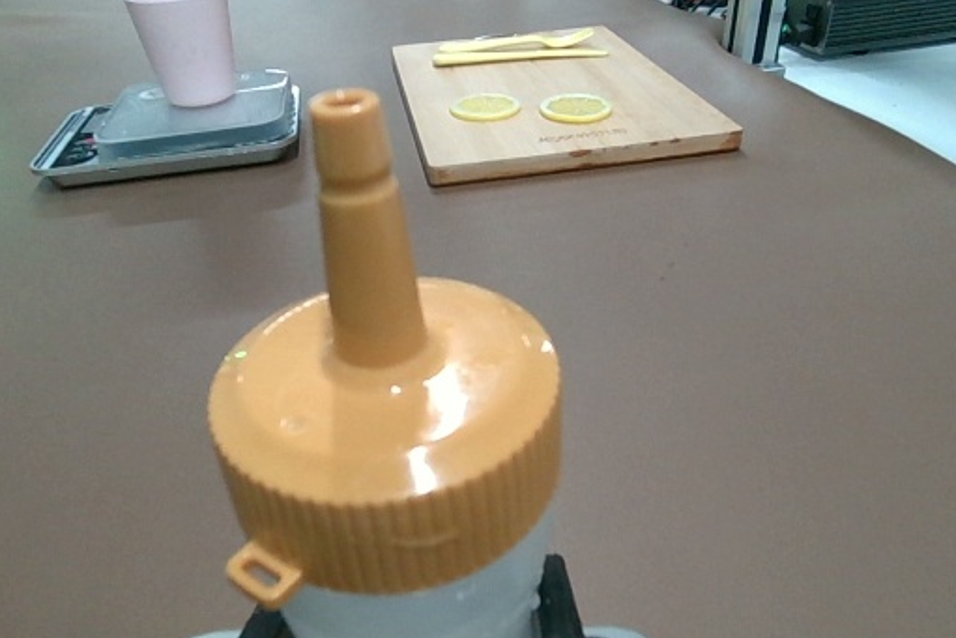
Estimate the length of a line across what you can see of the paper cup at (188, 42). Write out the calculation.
Physical size ~ 6.4 cm
Opposite edges: (144, 48), (230, 38)
Apparent size = sqrt((230 - 144)**2 + (48 - 38)**2) = 87 px
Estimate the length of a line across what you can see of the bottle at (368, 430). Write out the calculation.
Physical size ~ 4.8 cm
Opposite edges: (212, 430), (558, 430)
Apparent size = 558 - 212 = 346 px
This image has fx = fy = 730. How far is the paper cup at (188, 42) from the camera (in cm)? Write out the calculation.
Distance = focal length * physical size / apparent size = 730 * 6.4 / 87 = 53.7 cm
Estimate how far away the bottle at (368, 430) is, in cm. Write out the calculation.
Distance = focal length * physical size / apparent size = 730 * 4.8 / 346 = 10.1 cm
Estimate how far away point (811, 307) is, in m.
0.381
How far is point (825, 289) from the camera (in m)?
0.394
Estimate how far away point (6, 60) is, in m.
0.899
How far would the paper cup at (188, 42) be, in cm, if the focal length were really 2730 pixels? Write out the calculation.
Distance = focal length * physical size / apparent size = 2730 * 6.4 / 87 = 200.8 cm
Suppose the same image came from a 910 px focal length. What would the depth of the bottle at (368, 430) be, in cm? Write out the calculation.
Distance = focal length * physical size / apparent size = 910 * 4.8 / 346 = 12.6 cm
